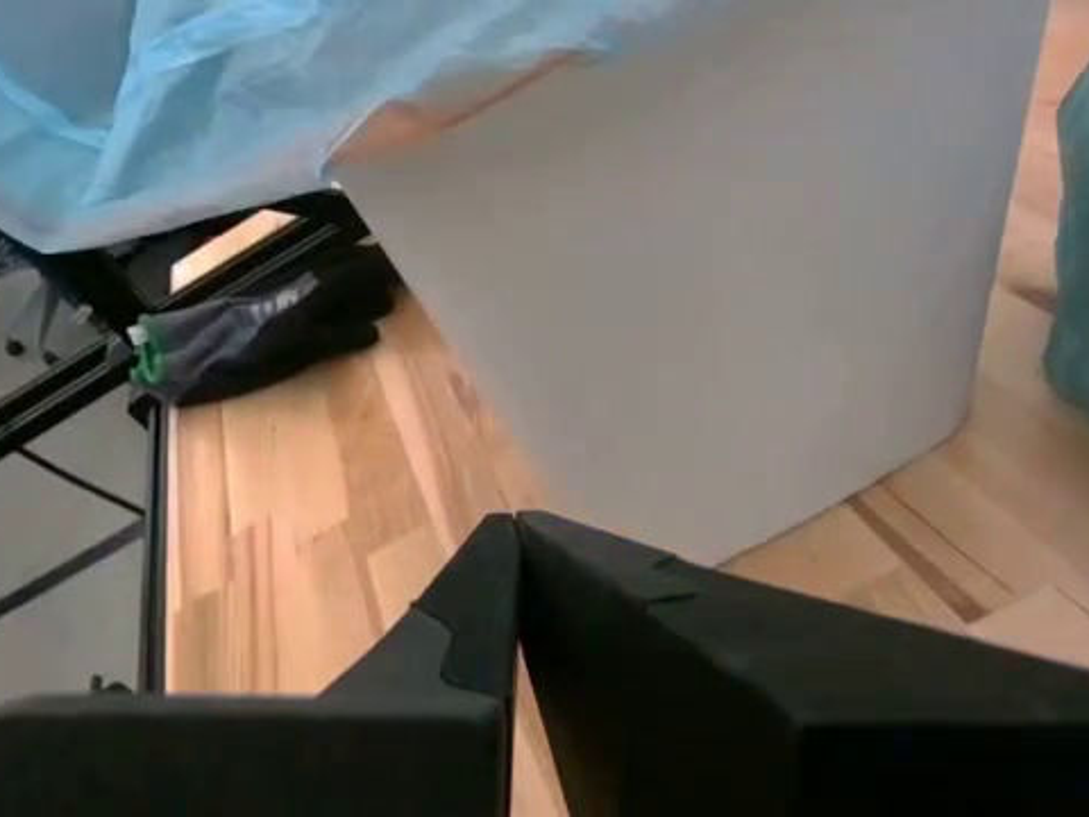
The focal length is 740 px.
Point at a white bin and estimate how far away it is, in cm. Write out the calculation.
Pixel: (690, 239)
Edges: (481, 388), (1018, 139)
Size in pixels = √((1018 − 481)² + (388 − 139)²) = 592 px
Actual size ≈ 18.1 cm
Distance from the camera = focal length × actual size ÷ size in pixels = 740 × 18.1 ÷ 592 = 22.6 cm
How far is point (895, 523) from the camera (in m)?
0.309
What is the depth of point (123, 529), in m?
2.011
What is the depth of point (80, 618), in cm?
184.5
